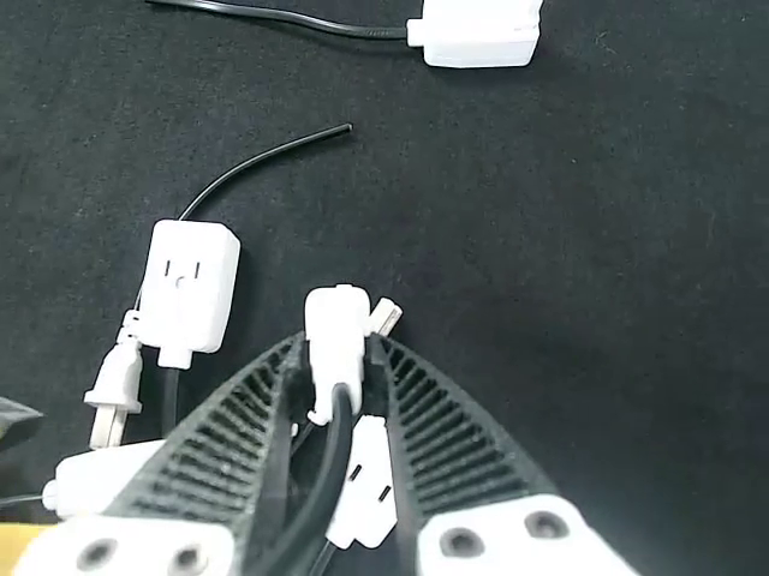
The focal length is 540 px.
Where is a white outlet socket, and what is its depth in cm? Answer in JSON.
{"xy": [188, 286], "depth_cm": 20.6}
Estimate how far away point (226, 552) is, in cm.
7.3
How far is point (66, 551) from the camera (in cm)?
7.1
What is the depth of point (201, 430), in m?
0.10
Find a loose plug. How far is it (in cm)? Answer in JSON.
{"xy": [107, 397], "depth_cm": 19.6}
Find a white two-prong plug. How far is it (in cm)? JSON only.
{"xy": [335, 330], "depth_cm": 12.9}
